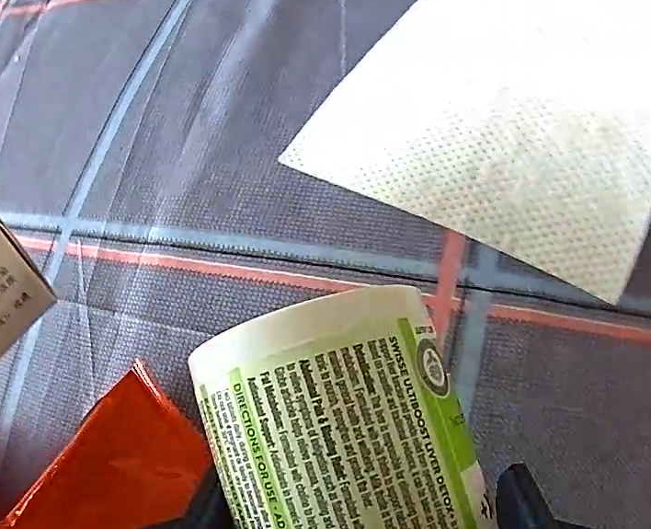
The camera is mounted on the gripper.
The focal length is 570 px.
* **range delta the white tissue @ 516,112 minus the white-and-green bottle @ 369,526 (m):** 0.099
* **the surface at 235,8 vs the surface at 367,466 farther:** surface at 235,8
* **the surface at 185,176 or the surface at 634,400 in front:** surface at 634,400
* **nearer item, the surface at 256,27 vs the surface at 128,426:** surface at 128,426
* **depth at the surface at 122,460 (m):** 0.166
